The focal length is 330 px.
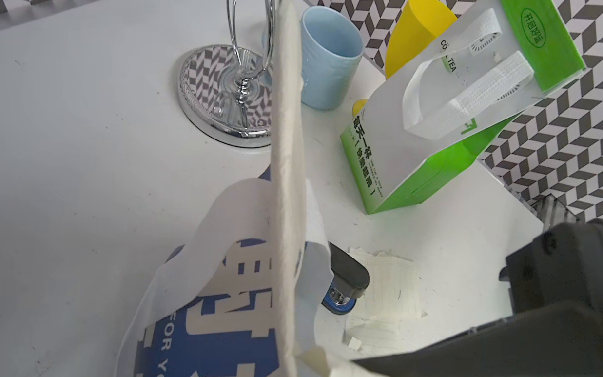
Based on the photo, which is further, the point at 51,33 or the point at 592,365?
the point at 51,33

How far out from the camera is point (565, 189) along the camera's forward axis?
1.912 ft

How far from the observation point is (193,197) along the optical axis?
0.380m

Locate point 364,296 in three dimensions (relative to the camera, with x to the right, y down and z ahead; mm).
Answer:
(78, 123, 380)

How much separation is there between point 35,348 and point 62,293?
0.138 ft

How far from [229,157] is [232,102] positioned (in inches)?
2.89

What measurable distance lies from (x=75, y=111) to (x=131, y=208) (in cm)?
12.7

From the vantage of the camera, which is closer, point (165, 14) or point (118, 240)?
point (118, 240)

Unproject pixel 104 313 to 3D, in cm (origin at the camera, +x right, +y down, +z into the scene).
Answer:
(-17.3, 10.6, 29.5)

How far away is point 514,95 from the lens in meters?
0.277

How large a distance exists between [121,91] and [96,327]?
257 mm

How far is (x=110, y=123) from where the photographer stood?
39.4 centimetres

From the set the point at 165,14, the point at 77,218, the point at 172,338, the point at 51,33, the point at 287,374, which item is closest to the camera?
the point at 287,374

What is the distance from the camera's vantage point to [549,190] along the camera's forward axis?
0.600 metres

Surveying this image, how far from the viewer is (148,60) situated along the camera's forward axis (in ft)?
1.503

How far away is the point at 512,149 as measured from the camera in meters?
0.601

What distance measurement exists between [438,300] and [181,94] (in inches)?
16.38

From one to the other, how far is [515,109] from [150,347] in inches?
13.24

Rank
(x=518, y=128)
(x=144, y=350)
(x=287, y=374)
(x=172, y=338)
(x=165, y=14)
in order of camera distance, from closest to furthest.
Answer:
1. (x=287, y=374)
2. (x=172, y=338)
3. (x=144, y=350)
4. (x=165, y=14)
5. (x=518, y=128)

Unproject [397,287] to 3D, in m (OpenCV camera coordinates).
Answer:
(0.125, 0.120, 0.401)

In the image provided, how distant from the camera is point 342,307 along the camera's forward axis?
342 mm

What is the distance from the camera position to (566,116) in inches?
20.63

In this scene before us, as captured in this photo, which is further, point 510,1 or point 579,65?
point 510,1
